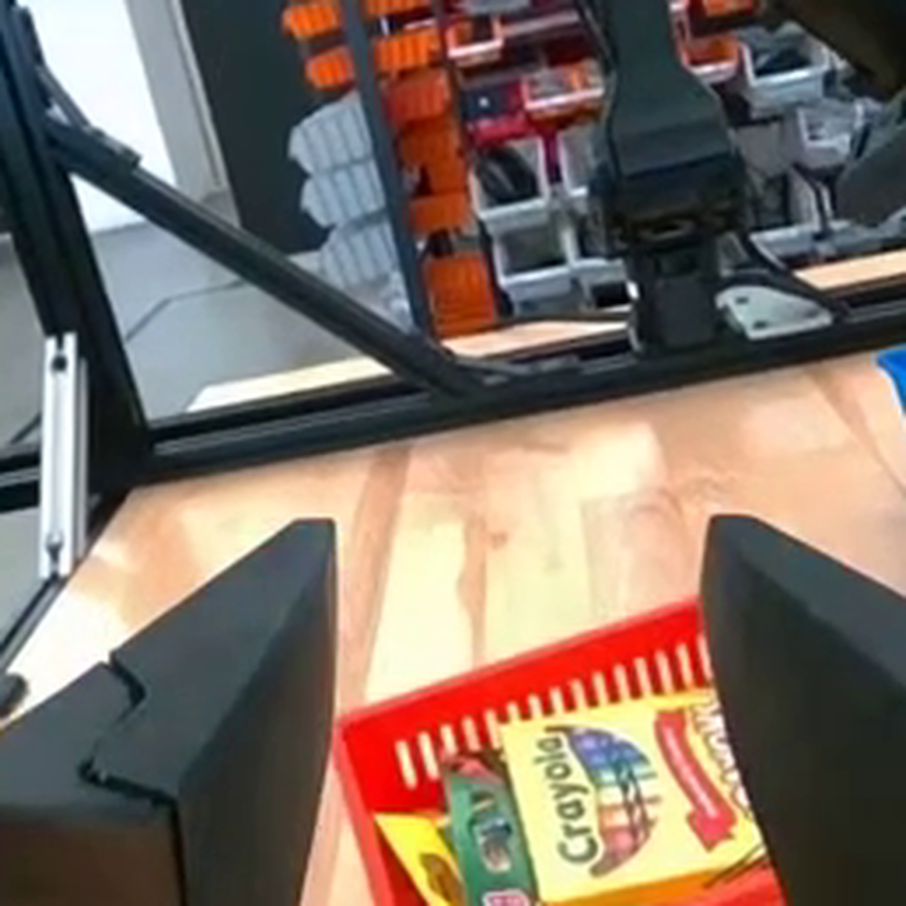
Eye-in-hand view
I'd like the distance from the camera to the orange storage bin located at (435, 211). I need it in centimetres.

274.8 centimetres

